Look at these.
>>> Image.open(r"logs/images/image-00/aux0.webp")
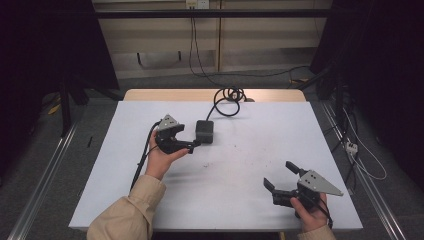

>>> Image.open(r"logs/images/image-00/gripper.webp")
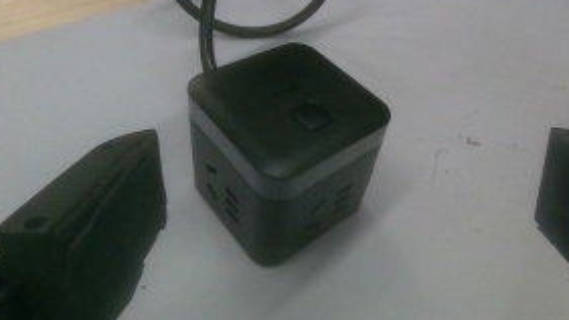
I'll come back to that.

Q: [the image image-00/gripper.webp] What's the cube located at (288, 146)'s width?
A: 0.079 meters or so.
